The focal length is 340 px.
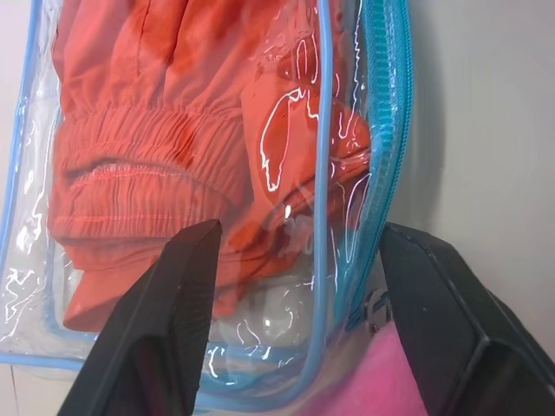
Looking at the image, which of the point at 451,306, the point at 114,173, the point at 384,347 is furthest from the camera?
the point at 114,173

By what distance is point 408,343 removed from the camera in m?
0.078

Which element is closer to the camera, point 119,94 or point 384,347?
point 384,347

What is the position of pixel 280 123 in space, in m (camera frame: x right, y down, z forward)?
(0.001, -0.026, 0.105)

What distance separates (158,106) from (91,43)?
0.157 ft

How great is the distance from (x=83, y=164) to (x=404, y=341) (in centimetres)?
12.8

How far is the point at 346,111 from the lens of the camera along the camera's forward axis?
102mm

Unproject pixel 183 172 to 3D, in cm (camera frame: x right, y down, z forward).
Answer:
(-3.3, -1.3, 12.0)

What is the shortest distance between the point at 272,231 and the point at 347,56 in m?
0.060

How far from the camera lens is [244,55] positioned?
0.401ft

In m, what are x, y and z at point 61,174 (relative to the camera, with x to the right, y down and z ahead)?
(-0.088, -0.014, 0.138)

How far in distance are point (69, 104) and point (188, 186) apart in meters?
0.072

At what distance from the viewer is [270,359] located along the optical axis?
0.116 meters

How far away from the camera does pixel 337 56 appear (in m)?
0.104

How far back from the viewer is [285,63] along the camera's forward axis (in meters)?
0.111

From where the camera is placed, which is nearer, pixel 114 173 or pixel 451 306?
pixel 451 306

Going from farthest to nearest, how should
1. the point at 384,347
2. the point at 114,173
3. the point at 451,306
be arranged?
the point at 114,173, the point at 384,347, the point at 451,306

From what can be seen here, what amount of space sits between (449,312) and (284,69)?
0.085 m

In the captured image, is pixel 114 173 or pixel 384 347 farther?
pixel 114 173

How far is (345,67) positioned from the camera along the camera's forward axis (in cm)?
10.4

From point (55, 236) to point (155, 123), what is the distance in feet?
0.208

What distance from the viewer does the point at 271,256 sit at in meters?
0.114

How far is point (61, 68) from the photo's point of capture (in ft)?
0.491
